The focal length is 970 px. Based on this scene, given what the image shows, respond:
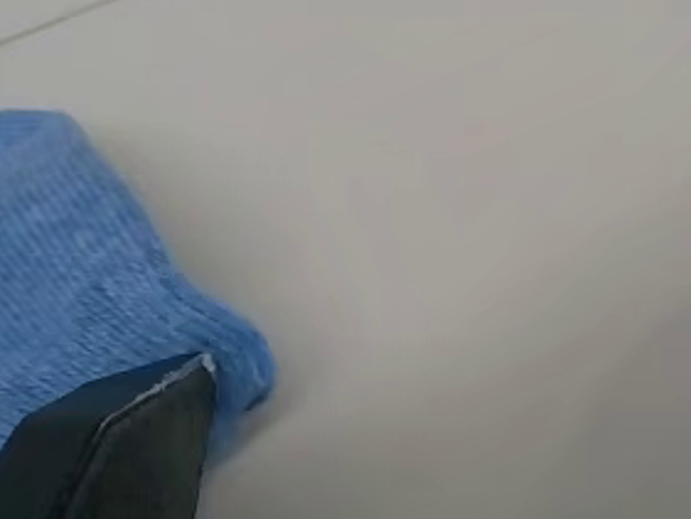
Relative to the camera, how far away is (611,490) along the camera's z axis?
0.105m

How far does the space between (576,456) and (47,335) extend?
0.058 meters

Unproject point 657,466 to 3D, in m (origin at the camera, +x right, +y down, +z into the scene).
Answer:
(0.035, 0.023, 0.106)

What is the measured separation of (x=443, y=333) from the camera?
0.119 meters

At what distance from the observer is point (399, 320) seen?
12.0cm

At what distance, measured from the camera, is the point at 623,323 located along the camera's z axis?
11.7 centimetres

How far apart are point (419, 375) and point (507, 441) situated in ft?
0.044

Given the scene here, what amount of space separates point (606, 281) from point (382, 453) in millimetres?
37

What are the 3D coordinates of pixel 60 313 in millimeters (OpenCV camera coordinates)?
(-29, 5, 102)

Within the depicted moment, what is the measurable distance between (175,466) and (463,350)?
0.041 metres

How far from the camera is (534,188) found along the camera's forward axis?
13.1 cm

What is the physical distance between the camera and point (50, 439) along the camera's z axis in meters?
0.075

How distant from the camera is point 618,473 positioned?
10.6 cm

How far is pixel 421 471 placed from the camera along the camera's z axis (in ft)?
0.356

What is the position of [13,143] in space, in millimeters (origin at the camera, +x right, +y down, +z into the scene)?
(-38, -13, 118)

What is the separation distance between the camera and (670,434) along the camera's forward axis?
4.24 inches
